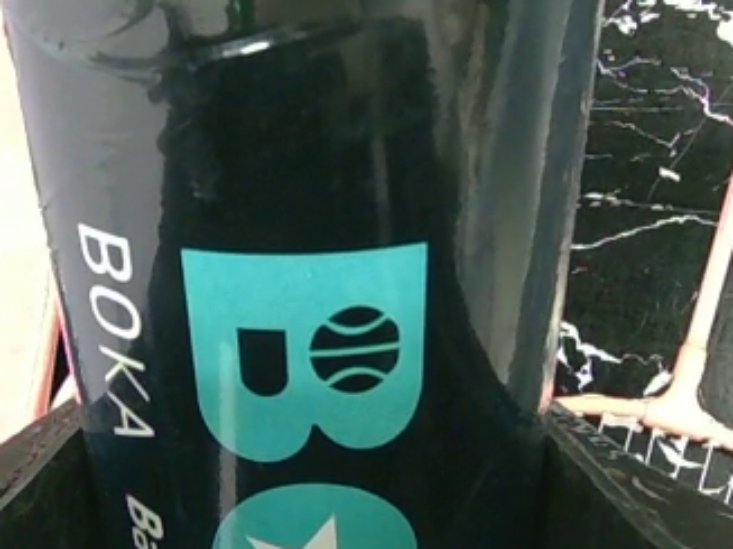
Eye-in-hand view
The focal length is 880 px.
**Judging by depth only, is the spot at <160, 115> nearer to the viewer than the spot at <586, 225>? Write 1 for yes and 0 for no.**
1

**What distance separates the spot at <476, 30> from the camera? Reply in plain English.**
The camera's distance to the spot at <476, 30> comes out to 0.075 m.

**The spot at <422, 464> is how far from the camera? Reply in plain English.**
The camera's distance to the spot at <422, 464> comes out to 0.095 m.

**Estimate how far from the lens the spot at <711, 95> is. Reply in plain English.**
From the viewpoint of this photo, the spot at <711, 95> is 0.354 m away.

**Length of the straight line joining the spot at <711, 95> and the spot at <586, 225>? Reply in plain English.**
The straight-line distance between the spot at <711, 95> and the spot at <586, 225> is 0.070 m.

